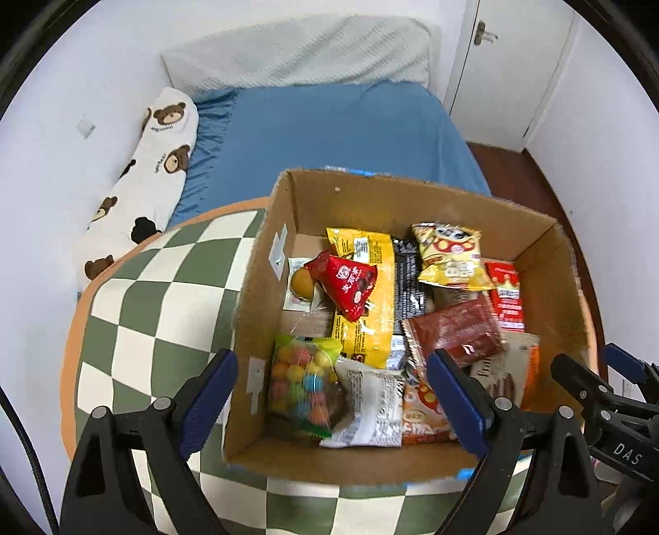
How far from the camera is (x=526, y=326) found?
251 mm

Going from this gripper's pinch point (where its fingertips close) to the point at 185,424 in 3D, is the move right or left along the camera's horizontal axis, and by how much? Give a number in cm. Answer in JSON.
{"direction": "left", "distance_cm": 4.5}

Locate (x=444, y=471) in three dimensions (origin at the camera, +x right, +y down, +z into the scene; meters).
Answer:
(0.087, 0.144, 0.133)

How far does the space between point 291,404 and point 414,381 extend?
117mm

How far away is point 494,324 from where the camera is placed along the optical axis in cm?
19.6

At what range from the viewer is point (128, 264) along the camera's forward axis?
1.059ft

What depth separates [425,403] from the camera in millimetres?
217

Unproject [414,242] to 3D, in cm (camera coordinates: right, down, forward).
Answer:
(9.9, -4.1, 27.8)

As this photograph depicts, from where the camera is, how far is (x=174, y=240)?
0.348 meters

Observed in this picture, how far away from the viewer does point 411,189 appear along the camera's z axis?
22.7 centimetres

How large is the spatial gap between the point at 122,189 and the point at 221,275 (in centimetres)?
87.3

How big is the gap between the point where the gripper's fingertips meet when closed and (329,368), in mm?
98

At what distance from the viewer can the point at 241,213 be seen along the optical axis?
355 millimetres

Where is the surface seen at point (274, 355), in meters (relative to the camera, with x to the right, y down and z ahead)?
(-0.052, 0.075, 0.238)

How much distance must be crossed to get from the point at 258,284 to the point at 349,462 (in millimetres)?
164

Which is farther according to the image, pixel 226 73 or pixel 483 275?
pixel 226 73

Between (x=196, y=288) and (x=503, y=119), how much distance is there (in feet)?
6.930

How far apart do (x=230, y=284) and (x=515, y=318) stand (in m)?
0.353

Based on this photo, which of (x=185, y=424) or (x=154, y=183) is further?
(x=154, y=183)

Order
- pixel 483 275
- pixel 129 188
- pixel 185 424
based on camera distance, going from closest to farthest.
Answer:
pixel 185 424
pixel 483 275
pixel 129 188

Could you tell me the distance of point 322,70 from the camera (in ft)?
3.166

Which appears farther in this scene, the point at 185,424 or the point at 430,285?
the point at 430,285

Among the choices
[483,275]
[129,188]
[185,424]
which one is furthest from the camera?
[129,188]

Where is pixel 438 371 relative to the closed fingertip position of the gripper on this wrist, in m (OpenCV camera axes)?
(0.048, 0.005, -0.033)

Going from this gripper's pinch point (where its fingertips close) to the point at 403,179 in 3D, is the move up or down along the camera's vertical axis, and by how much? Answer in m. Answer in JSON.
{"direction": "up", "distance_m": 0.130}

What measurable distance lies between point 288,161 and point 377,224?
0.656 meters

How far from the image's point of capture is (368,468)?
0.153 meters
